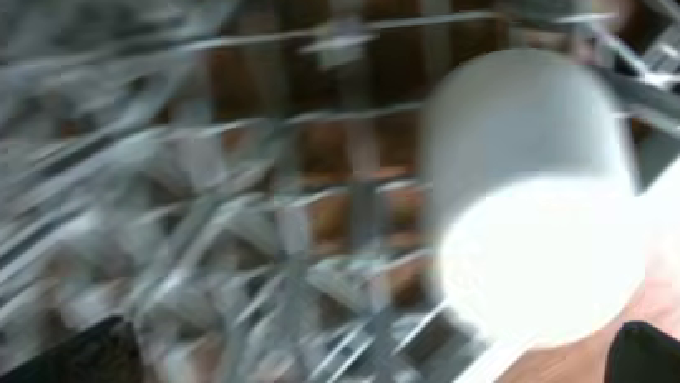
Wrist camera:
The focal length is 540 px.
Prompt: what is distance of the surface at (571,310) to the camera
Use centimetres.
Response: ~14.6 centimetres

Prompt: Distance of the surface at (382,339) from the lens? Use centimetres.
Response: ~29.7 centimetres

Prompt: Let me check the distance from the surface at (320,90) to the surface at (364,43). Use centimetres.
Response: ~3.0 centimetres

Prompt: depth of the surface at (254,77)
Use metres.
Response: ~0.251 metres

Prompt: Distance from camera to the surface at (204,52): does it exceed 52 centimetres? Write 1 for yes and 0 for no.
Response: 0

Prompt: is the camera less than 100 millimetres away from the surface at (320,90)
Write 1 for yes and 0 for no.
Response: 0

